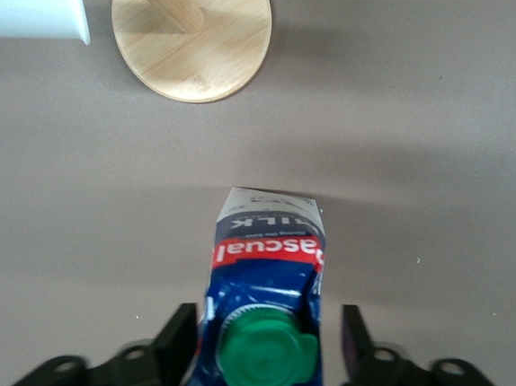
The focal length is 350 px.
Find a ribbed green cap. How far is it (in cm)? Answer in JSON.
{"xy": [266, 356], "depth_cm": 11.9}
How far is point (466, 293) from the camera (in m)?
0.33
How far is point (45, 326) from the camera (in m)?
0.34
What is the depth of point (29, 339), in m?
0.34
